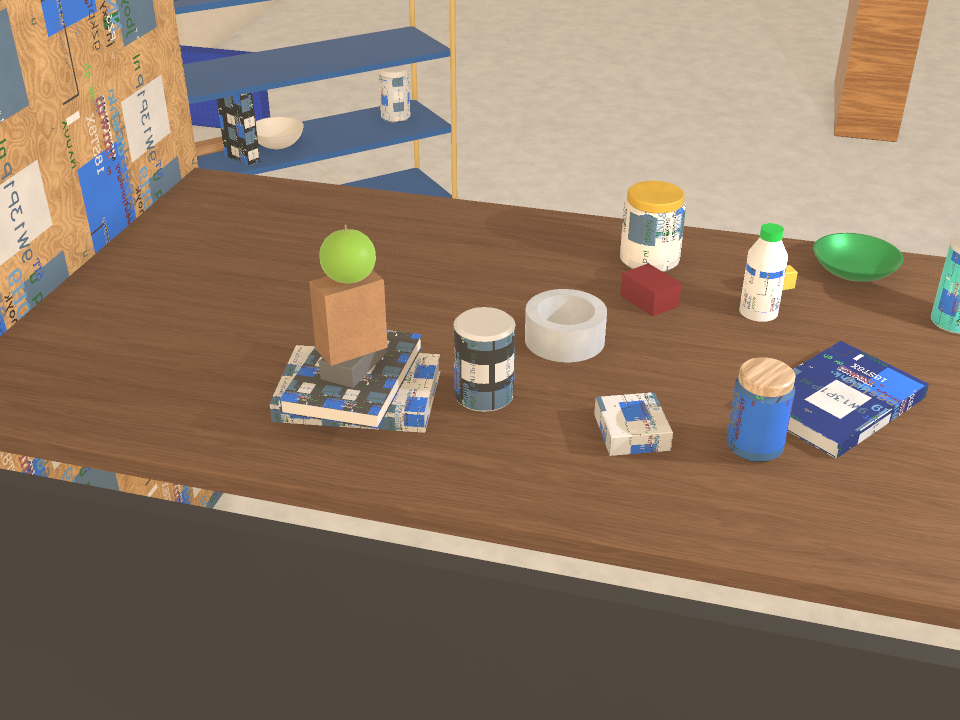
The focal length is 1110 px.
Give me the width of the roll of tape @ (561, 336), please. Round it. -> 0.1 m
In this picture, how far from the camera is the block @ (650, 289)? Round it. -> 1.5 m
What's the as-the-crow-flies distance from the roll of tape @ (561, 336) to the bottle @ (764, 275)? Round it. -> 0.3 m
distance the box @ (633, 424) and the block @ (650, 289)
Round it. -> 0.3 m
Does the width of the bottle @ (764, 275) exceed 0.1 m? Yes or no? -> No
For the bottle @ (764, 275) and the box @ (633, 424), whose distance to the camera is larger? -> The bottle
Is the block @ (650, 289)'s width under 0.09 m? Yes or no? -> Yes
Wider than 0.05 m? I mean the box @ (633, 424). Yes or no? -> Yes
